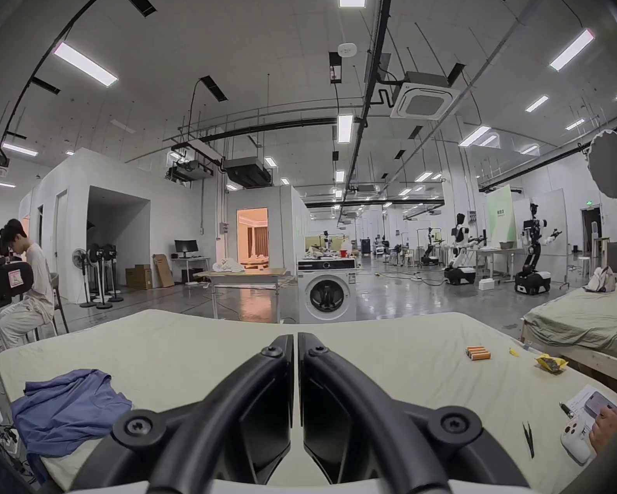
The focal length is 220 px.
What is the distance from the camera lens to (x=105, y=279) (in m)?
3.49

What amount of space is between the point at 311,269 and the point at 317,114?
6.10 m

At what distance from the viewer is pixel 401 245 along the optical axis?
26.513ft

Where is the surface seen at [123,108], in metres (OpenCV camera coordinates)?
(-5.627, -4.220, 4.234)

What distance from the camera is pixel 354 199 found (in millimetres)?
8899

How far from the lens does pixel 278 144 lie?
8.40 meters

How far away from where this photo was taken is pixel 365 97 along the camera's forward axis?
346.1cm

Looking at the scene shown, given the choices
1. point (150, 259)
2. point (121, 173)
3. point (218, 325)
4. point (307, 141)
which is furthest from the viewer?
point (307, 141)

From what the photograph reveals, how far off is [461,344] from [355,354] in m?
0.44

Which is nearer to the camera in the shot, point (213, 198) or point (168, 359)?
point (168, 359)

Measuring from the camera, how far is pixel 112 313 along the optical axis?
249.8 cm

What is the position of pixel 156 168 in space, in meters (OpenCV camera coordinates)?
(-6.263, -3.243, 7.335)

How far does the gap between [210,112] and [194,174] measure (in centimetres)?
210.2

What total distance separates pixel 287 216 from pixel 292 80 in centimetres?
426.5

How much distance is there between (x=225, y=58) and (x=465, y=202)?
7.97 m

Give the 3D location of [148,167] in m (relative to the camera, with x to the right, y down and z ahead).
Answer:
(-6.642, -3.293, 7.210)

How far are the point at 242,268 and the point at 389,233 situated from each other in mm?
7164

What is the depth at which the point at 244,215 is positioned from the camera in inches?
311.65

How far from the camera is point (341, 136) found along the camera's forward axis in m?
4.65

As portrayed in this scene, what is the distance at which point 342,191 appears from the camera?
28.897ft

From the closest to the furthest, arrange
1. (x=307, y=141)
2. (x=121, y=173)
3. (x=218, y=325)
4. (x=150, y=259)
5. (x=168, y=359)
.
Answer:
1. (x=168, y=359)
2. (x=218, y=325)
3. (x=121, y=173)
4. (x=150, y=259)
5. (x=307, y=141)

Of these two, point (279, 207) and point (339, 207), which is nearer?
point (279, 207)

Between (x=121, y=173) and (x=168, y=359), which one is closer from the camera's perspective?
(x=168, y=359)
